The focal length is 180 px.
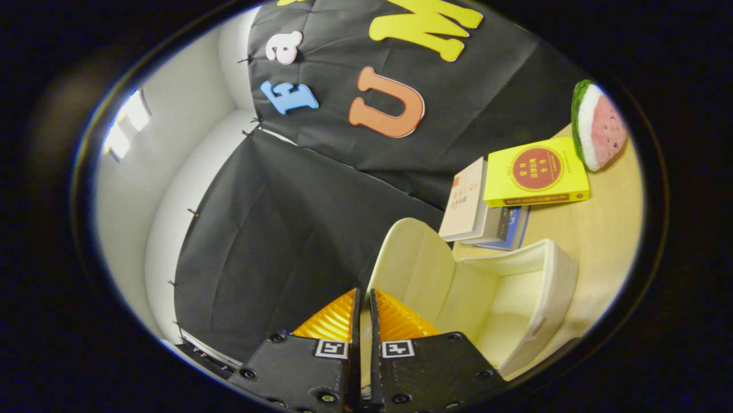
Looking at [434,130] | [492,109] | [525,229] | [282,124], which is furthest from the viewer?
[282,124]

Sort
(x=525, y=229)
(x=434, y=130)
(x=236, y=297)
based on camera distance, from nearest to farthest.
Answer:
(x=525, y=229) < (x=434, y=130) < (x=236, y=297)

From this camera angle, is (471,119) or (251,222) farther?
(251,222)

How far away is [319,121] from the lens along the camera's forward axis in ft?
2.747

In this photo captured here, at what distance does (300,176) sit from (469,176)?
0.869 metres

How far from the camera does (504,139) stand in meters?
0.497

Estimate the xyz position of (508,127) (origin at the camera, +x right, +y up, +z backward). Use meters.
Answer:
(0.478, 0.333, -0.442)

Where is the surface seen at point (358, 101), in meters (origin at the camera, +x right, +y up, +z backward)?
(-0.056, 0.522, -0.648)

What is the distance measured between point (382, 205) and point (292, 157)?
63.6cm

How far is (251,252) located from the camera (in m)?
0.849

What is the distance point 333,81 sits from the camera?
0.577 m

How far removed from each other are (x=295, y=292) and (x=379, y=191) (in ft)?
2.571

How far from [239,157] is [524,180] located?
1.468 m

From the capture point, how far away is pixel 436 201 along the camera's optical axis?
0.993 m

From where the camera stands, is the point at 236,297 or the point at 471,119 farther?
the point at 236,297

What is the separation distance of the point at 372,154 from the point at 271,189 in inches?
24.68

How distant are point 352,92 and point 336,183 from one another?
22.12 inches

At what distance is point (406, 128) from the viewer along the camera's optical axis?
0.681 m

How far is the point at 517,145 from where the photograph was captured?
1.576ft

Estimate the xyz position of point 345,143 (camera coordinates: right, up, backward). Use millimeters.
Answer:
(-139, 401, -910)

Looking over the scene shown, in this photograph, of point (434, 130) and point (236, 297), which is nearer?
point (434, 130)

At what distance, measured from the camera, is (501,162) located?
398 mm

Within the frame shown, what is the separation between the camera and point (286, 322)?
0.778 metres
